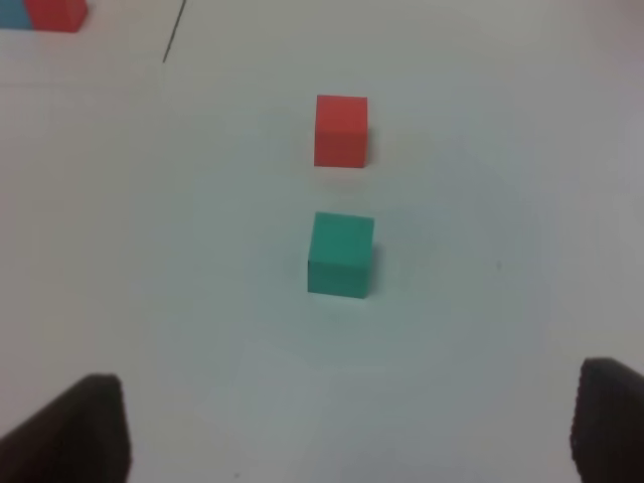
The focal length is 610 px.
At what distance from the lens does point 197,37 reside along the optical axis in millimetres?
590

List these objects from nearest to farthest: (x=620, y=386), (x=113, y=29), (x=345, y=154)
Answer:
(x=620, y=386), (x=345, y=154), (x=113, y=29)

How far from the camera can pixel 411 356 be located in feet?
1.285

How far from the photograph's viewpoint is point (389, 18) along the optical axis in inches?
24.73

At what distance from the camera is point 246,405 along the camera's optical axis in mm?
366

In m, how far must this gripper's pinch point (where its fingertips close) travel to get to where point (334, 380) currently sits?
0.264

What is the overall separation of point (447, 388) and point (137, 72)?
1.263 feet

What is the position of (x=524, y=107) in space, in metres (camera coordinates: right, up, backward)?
(0.179, 0.121, -0.552)

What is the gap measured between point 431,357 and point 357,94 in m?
0.265

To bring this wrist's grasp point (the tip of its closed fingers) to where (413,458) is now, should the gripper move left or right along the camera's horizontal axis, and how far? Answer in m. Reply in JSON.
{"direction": "right", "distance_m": 0.048}

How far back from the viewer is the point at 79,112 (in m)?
0.517

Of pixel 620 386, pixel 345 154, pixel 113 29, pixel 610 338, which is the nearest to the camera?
pixel 620 386

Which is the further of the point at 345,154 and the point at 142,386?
the point at 345,154

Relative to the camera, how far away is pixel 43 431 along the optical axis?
0.094 m

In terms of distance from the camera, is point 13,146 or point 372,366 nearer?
point 372,366

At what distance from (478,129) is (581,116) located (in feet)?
0.318

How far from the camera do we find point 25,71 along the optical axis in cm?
54.5

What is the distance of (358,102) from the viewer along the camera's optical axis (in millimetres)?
481

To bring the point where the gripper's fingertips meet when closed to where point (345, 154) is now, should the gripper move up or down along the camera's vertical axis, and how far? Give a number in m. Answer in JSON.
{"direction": "up", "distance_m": 0.099}

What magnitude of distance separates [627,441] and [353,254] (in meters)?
0.291

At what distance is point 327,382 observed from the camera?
0.377 metres

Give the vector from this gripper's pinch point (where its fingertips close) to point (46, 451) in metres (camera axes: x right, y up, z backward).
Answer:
(-0.043, 0.000, 0.030)

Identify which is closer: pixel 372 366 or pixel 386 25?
pixel 372 366

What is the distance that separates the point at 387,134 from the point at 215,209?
0.535 ft

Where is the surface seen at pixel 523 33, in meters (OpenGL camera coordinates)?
(0.201, 0.210, -0.623)

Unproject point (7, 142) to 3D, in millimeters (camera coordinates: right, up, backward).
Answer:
(-251, 79, -491)
